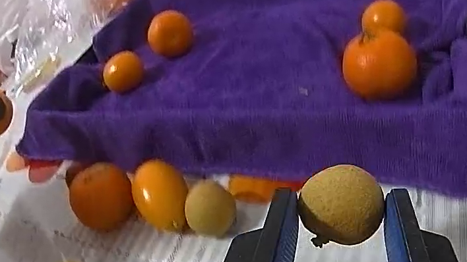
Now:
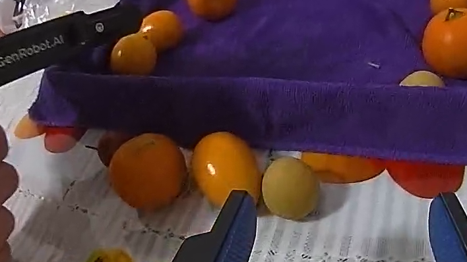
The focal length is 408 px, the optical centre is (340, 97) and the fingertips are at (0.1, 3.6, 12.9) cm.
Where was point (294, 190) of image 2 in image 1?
[212, 211]
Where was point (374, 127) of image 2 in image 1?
[286, 151]
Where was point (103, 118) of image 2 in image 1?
[74, 151]
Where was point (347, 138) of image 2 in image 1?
[267, 162]
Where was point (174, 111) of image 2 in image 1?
[125, 142]
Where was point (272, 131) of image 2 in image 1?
[203, 158]
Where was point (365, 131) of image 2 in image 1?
[279, 155]
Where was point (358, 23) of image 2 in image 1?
[297, 51]
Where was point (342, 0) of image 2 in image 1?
[287, 29]
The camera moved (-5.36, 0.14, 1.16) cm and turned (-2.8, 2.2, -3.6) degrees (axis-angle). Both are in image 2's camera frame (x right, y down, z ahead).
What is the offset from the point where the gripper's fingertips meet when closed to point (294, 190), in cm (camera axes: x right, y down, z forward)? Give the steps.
Same point in image 1: (212, 211)
Lens distortion: too large to triangulate
Depth: about 17.5 cm
Right of the camera = (x - centre x) * depth / focal length = (294 - 340) * 17.5 / 408 = -2.0 cm
Down from the camera = (y - centre y) * depth / focal length = (190 - 97) * 17.5 / 408 = 4.0 cm
Offset = (right, down, depth) - fingertips = (-2.0, 4.0, 17.5) - (0.1, 3.6, 12.9) = (-2.1, 0.4, 4.6) cm
If I closed now, would that point be between the fingertips? no
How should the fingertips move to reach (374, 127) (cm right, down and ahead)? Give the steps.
Same point in image 1: (286, 151)
Lens distortion: small
Corrected for the turn = (286, 151) rotated by (2.8, -2.2, 3.6) degrees = (268, 127)
Disparity in x = 268 - 374 = -106 px
Pixels from centre = 268 - 340 = -72 px
Depth = (focal length * move right - pixels from centre * move ahead) / disparity = (408 * (-5.36) - (-72) * 1.16) / (-106) = (-2186.88 - (-83.52)) / (-106) = -2103.36 / (-106) = 19.8 cm
Right of the camera = (x - centre x) * depth / focal length = (374 - 340) * 19.8 / 408 = 1.7 cm
Down from the camera = (y - centre y) * depth / focal length = (127 - 97) * 19.8 / 408 = 1.5 cm
Offset = (right, down, depth) - fingertips = (1.7, 1.5, 19.8) - (0.1, 3.6, 12.9) = (1.6, -2.1, 6.9) cm
If I closed now, would that point be between the fingertips? no
